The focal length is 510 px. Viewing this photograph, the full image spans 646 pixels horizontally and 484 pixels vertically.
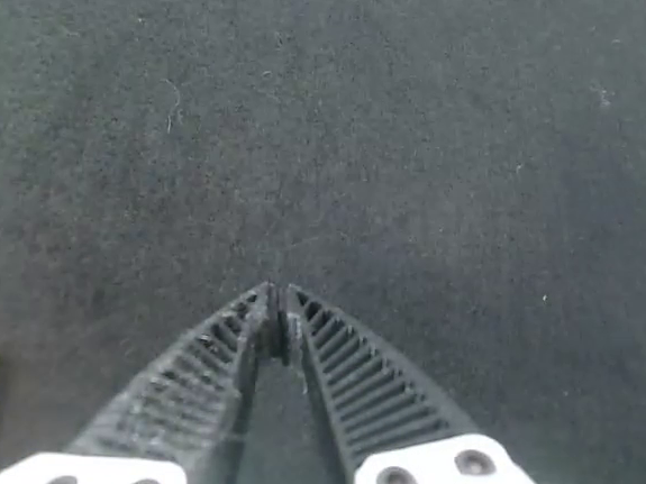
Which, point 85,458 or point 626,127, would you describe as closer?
point 85,458

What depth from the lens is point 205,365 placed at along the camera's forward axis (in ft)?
0.326

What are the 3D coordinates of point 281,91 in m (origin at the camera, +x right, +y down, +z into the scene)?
(-0.015, -0.056, 0.188)

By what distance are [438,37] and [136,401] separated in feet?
0.572

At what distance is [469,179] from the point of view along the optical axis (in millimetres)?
185

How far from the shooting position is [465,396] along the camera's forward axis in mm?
163

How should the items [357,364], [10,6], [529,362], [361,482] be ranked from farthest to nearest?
[10,6]
[529,362]
[357,364]
[361,482]

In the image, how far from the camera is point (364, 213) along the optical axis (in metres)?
0.177

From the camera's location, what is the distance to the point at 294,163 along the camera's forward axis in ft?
0.591

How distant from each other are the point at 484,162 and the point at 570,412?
0.089 meters

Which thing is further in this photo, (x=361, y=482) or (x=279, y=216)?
(x=279, y=216)

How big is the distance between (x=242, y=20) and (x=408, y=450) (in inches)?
6.74

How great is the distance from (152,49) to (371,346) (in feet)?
0.474

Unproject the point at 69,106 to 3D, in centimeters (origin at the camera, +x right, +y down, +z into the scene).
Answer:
(-8.9, -4.8, 17.9)

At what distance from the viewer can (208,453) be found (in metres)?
0.080

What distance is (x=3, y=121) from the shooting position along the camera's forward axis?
0.175m

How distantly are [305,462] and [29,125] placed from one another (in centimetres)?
14.4

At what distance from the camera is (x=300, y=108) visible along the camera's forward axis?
18.7cm

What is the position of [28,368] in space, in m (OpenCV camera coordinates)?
(-0.088, 0.038, 0.154)

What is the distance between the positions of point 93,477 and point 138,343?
0.089 meters

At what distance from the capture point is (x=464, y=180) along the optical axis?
18.5 cm

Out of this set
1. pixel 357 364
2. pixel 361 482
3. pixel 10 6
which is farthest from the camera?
pixel 10 6

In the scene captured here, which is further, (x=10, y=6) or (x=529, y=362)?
(x=10, y=6)
